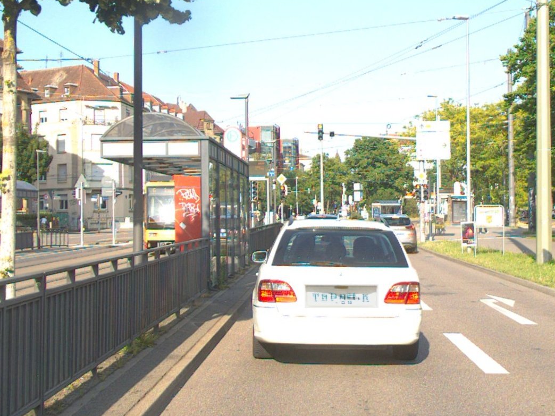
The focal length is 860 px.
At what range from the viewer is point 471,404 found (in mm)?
7057

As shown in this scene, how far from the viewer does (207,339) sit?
989 cm

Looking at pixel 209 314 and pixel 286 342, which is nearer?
pixel 286 342

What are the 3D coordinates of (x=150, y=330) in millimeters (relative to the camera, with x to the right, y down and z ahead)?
(-1367, 1259, 9370)

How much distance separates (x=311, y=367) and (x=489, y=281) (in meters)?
13.1

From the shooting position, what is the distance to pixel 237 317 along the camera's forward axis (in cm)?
1275

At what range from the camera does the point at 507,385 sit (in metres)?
7.77

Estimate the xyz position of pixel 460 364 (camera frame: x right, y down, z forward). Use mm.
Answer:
(1943, 1590, 9033)

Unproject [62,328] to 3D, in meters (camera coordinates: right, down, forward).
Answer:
(-1.56, 0.84, 6.36)

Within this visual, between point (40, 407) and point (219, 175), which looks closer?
point (40, 407)

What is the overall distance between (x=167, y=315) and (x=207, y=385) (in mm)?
2901

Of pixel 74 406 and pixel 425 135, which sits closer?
pixel 74 406

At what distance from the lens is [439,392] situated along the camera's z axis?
24.8 feet

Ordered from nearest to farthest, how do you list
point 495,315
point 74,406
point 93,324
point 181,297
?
1. point 74,406
2. point 93,324
3. point 181,297
4. point 495,315

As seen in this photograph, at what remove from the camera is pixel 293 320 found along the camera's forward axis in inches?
319

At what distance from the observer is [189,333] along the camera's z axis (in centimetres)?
1029

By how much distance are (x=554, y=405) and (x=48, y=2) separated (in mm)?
5097

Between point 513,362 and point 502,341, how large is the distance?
5.49 ft

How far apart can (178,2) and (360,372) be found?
377 centimetres

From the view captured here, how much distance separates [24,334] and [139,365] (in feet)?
8.40

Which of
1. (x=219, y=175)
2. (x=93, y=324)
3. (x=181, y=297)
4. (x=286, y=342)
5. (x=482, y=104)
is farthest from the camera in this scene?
(x=482, y=104)

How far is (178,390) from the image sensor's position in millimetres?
7446

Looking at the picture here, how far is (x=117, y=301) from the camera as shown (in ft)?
26.3
